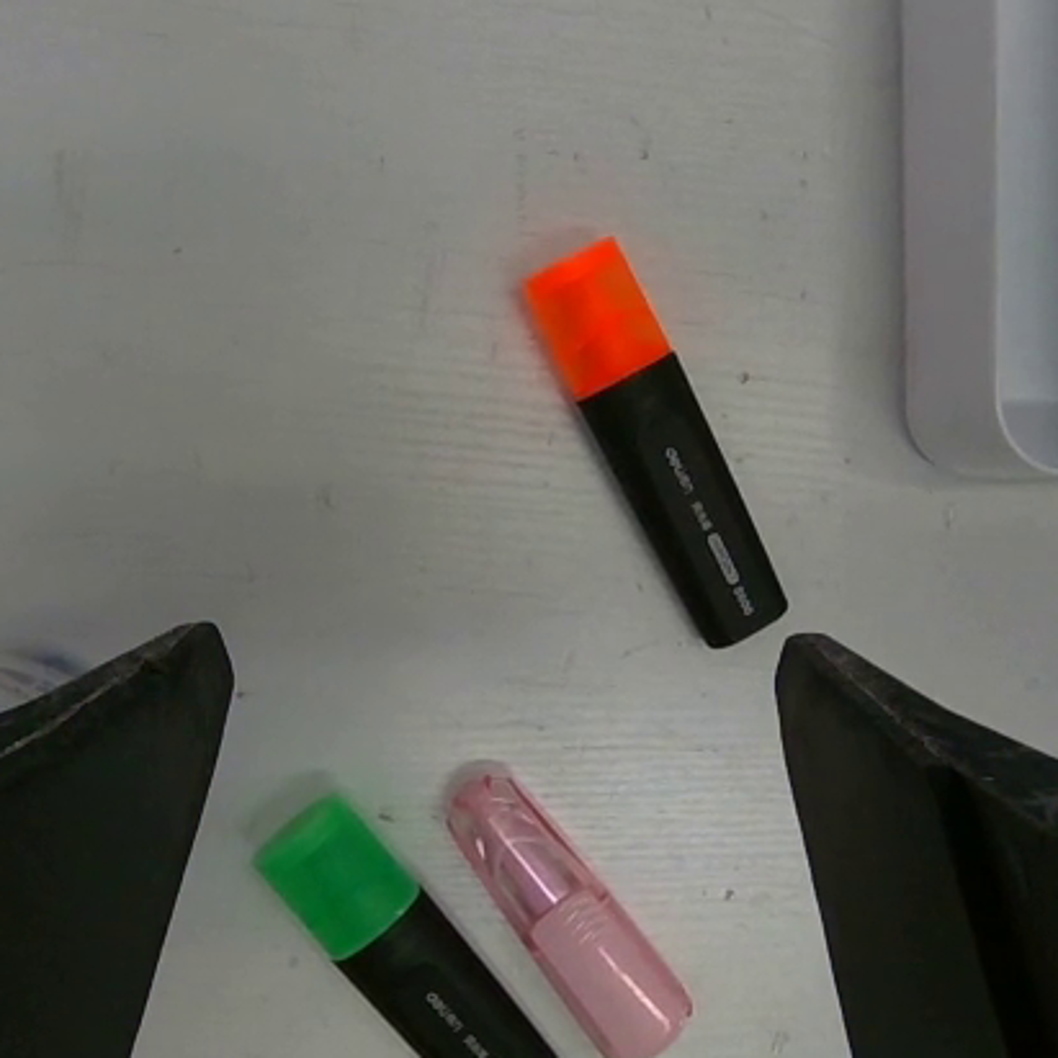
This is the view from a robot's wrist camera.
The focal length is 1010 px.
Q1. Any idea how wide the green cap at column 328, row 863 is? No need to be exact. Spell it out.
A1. Three centimetres

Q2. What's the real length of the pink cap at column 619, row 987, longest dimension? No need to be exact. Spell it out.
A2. Nine centimetres

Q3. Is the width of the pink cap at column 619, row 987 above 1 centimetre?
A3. Yes

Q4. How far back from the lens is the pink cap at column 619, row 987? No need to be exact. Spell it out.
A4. Twenty-five centimetres

